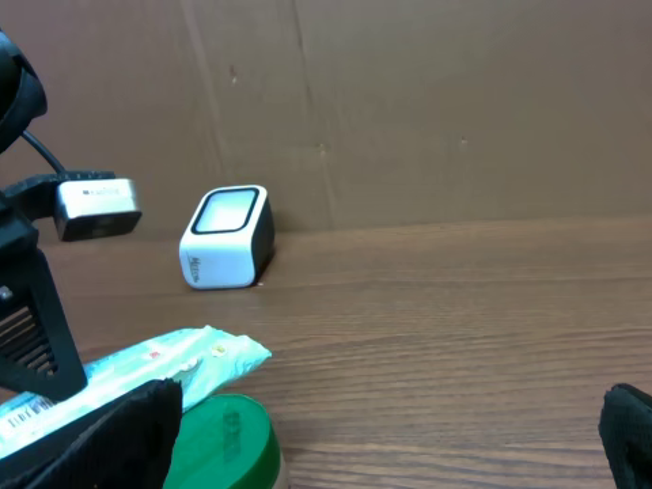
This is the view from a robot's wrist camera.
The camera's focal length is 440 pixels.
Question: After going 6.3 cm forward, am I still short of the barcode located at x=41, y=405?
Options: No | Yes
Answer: Yes

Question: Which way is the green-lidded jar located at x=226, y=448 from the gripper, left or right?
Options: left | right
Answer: left

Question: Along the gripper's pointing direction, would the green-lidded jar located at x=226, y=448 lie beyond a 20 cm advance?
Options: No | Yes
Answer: No

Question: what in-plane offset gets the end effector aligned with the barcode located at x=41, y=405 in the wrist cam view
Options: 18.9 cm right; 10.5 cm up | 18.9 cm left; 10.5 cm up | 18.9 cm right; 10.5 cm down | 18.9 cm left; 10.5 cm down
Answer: 18.9 cm left; 10.5 cm down

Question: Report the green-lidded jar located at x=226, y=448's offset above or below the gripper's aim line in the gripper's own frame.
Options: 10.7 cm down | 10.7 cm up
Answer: 10.7 cm down

